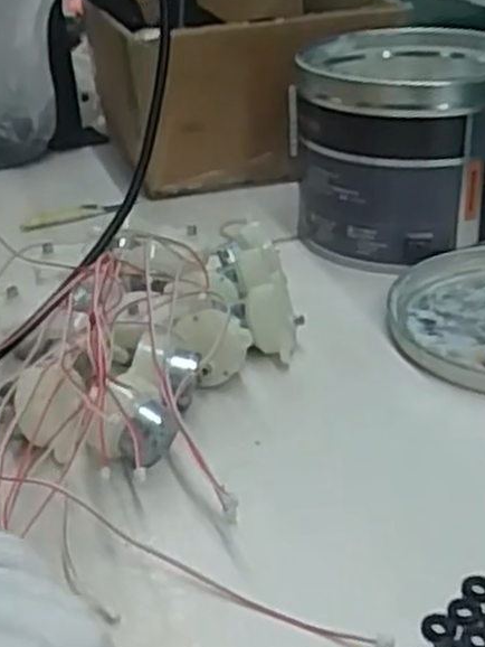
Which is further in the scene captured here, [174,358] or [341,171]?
[341,171]

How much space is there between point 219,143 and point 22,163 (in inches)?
6.52

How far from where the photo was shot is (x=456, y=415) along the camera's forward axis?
35.6 cm

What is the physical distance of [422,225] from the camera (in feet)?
1.505

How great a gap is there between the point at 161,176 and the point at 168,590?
351 millimetres

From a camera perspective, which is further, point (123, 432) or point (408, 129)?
point (408, 129)

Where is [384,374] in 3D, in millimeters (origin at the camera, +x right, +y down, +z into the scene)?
(63, 23, 385)

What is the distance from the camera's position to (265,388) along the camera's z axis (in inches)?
15.19

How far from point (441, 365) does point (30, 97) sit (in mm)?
385

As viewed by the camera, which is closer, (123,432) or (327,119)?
(123,432)

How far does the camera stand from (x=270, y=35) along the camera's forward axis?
552 mm

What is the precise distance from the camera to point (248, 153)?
585 millimetres

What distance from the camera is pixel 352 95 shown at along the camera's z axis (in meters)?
0.442

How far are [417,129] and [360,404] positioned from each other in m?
0.152

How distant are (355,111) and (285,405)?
163 millimetres

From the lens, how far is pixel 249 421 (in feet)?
1.196

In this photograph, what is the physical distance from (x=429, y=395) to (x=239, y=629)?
145mm

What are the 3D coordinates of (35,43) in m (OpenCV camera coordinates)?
(-0.142, -0.192, 0.616)

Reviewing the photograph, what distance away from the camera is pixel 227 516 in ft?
1.022

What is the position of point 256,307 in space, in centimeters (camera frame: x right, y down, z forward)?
(0.7, -0.7, 40.1)

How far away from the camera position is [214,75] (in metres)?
0.561
